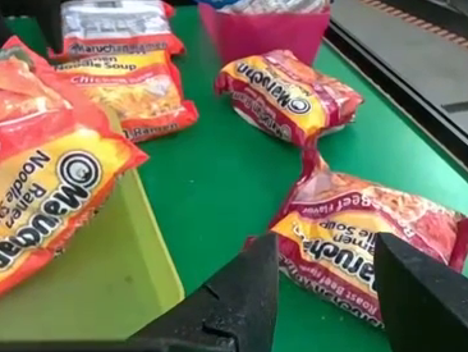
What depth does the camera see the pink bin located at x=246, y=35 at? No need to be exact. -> 17 inches from the camera.
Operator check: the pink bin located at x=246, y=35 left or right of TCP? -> The pink bin located at x=246, y=35? left.
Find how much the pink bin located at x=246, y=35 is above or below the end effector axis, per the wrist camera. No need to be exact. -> You need 2 inches up.
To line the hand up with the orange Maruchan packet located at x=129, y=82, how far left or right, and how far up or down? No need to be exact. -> Slide 6 inches to the left and 0 inches up.
